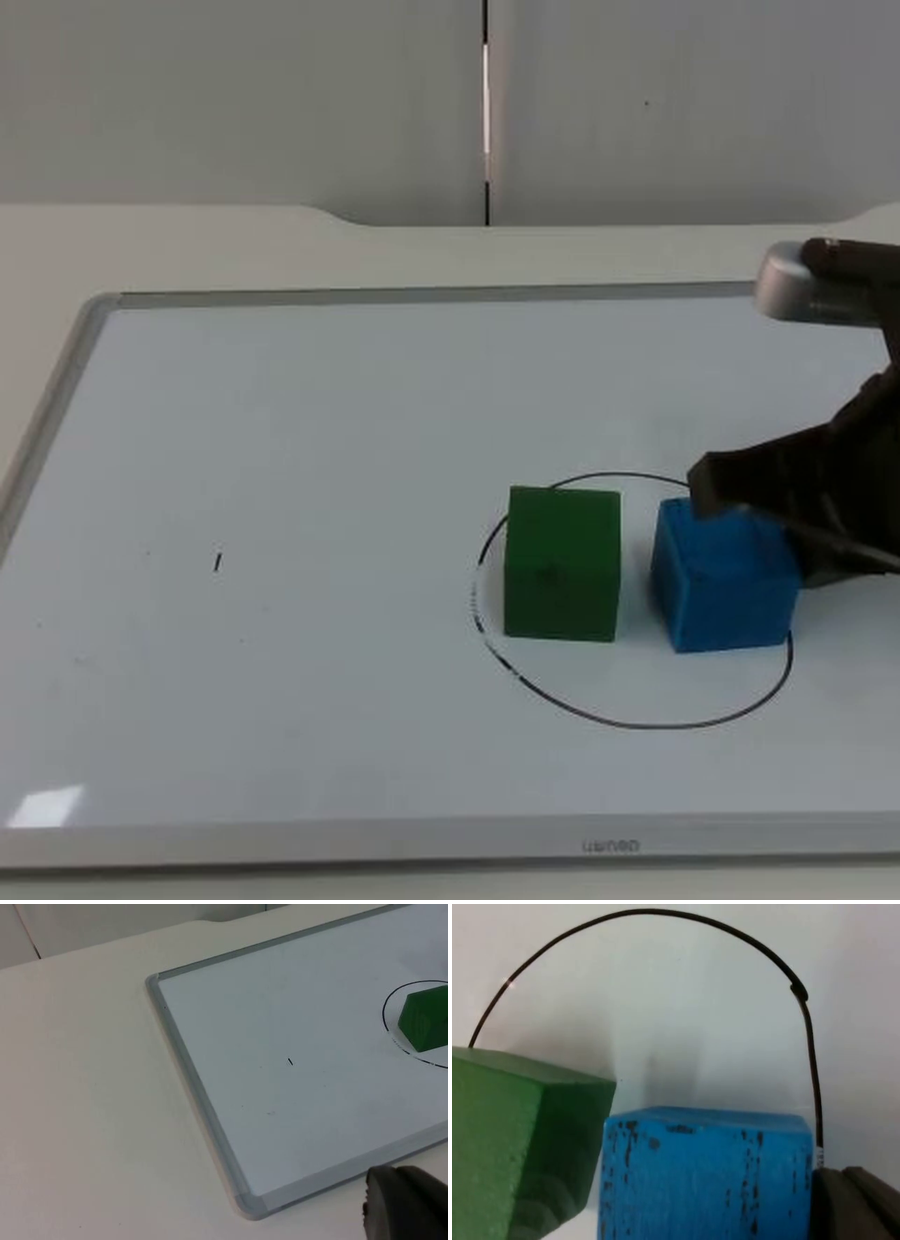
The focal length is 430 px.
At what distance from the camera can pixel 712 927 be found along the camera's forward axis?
15.0cm

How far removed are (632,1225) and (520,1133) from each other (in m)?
0.04

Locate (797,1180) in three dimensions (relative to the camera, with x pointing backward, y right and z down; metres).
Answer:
(-0.094, 0.027, 0.021)

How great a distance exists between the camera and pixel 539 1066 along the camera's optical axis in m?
0.14

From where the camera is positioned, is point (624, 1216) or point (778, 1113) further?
point (778, 1113)

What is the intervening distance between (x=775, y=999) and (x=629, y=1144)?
0.07 meters

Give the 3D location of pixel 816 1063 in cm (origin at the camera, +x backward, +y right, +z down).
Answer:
(-14.1, 4.6, -0.7)

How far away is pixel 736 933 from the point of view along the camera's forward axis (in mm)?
148

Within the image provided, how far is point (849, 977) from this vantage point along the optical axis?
139 millimetres

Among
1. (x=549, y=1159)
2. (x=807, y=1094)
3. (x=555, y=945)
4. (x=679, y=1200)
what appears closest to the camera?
(x=679, y=1200)

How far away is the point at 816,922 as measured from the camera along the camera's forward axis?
0.14m

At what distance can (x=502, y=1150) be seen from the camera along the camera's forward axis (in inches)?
4.38

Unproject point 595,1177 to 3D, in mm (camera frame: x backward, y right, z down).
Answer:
(-156, -29, 34)

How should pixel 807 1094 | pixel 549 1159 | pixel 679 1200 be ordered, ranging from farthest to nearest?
pixel 807 1094 → pixel 549 1159 → pixel 679 1200

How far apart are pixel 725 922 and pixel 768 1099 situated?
0.208ft

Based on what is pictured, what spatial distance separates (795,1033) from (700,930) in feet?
0.16

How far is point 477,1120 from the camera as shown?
0.11 m

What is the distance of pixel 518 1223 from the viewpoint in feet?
0.38

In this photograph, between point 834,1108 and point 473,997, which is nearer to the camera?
point 834,1108

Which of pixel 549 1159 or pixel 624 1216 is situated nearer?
pixel 624 1216

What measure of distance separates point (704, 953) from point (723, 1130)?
0.08m

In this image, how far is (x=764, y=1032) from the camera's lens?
0.14m

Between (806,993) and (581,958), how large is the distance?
8.4 centimetres
